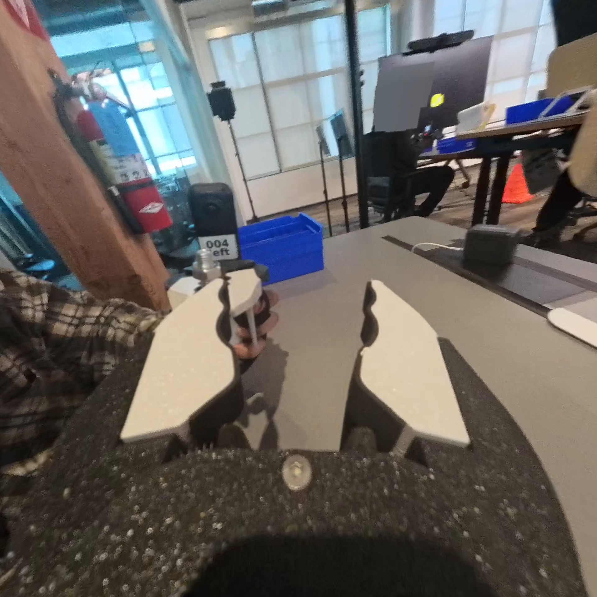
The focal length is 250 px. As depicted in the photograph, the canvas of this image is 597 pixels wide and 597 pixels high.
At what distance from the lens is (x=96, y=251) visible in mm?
689

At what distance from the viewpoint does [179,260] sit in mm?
2285

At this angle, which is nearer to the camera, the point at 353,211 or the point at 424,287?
the point at 424,287

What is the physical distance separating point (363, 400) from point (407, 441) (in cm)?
1.4

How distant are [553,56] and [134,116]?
4.899 metres

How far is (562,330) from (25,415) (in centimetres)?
63.0

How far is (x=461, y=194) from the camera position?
12.622 feet

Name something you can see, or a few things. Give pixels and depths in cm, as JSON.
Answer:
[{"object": "grey table", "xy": [497, 354], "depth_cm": 29.4}, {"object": "blue bin", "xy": [284, 245], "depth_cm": 53.4}, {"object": "orange cone", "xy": [516, 184], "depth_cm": 295.1}, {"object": "small dark box", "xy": [489, 247], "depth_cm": 45.9}, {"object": "red fire extinguisher", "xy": [145, 203], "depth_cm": 70.3}, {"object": "wooden post", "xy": [48, 177], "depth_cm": 59.9}]

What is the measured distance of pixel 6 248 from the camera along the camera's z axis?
306.6 centimetres

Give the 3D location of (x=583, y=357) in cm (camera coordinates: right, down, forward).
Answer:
(30.6, 6.3, 26.9)

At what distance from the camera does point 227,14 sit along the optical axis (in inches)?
142.63

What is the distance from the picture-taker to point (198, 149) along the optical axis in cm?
407.7

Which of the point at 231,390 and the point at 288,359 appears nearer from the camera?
the point at 231,390

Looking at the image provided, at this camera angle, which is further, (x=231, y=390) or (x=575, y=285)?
(x=575, y=285)

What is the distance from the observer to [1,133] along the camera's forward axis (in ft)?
1.808

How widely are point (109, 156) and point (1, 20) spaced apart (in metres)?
0.256

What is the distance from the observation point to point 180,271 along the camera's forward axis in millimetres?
2446

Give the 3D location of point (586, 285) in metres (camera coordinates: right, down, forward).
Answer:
(0.422, -0.019, 0.368)
